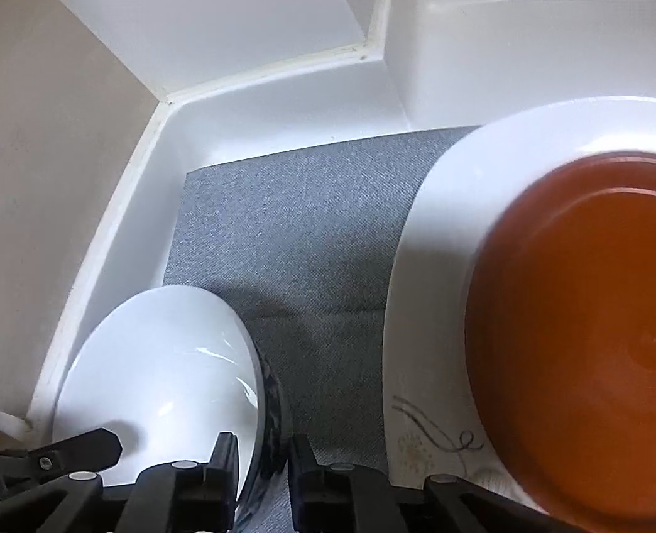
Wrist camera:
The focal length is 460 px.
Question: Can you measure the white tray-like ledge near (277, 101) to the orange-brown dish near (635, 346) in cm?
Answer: 22.0

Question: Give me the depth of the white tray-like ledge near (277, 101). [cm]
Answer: 26.5

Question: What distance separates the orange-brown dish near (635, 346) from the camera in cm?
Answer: 15.1

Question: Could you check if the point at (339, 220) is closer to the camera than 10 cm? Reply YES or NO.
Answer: NO

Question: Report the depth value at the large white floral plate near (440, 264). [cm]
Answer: 18.0

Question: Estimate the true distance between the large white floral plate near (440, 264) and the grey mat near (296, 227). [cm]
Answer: 8.9

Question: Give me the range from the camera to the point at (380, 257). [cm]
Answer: 21.9

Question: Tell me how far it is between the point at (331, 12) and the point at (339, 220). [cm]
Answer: 10.9

